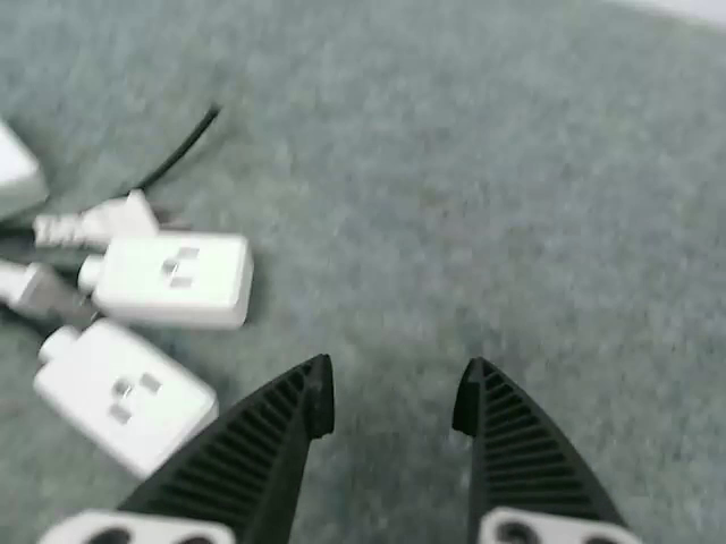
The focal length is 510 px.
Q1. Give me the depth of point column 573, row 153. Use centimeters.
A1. 30.3

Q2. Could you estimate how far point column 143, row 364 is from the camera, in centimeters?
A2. 16.7

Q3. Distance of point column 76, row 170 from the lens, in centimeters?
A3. 21.8

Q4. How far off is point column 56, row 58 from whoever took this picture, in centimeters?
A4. 24.8

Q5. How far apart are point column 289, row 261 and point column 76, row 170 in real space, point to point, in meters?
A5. 0.098

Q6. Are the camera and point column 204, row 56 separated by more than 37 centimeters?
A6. No

